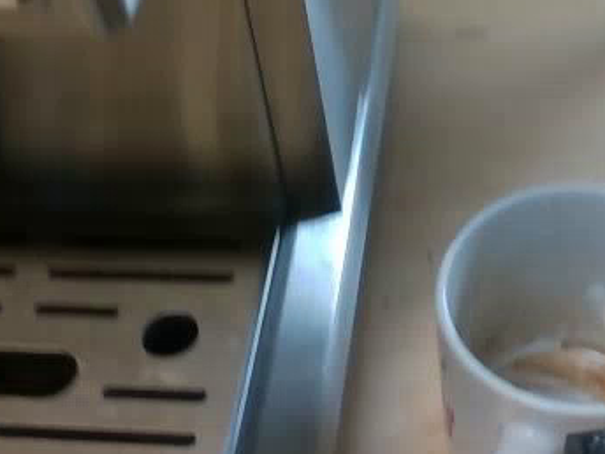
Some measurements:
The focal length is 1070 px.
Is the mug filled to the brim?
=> No, it isn't.
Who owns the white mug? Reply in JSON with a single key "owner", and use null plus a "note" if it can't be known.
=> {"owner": null, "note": "The photo can't tell who owns the mug."}
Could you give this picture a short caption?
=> White mug beside a metal coffee machine
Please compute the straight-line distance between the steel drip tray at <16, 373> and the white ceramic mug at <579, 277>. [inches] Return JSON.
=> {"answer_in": 7.4}
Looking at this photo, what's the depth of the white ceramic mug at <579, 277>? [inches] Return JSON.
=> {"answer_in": 13.7}
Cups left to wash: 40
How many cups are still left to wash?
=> There are 40 cups left to wash.
